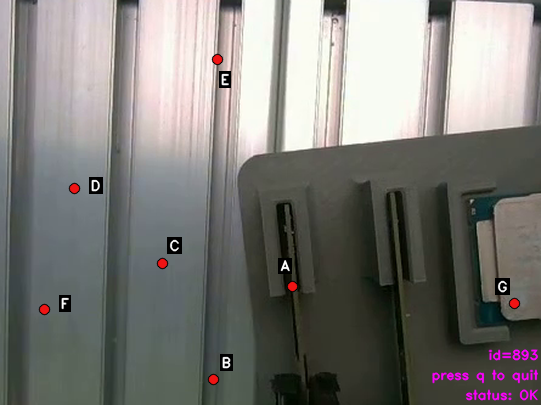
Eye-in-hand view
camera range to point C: 0.19 m.
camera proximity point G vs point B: Point G.
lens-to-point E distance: 0.19 m.
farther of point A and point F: Point F.
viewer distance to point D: 0.19 m.
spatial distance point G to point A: 0.08 m.
